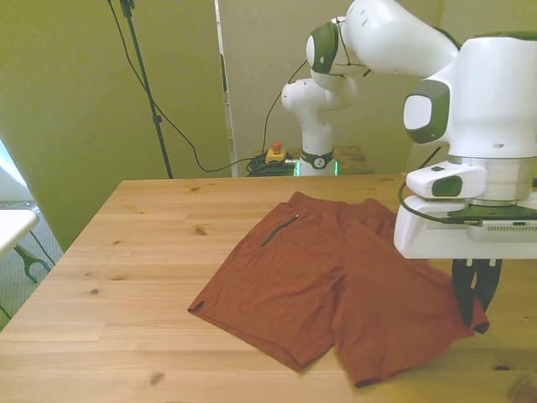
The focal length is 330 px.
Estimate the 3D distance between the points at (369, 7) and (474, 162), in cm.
38.3
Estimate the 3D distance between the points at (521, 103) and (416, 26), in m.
0.290
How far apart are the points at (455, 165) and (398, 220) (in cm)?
9.0
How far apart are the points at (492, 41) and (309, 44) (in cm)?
46.4
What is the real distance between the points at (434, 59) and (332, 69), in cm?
24.6
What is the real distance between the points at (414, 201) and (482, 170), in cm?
7.5
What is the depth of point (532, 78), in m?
0.328
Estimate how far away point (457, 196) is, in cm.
37.0
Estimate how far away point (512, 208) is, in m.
0.371
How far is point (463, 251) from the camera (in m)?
0.398
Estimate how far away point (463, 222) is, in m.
0.394
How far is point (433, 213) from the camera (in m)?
0.395
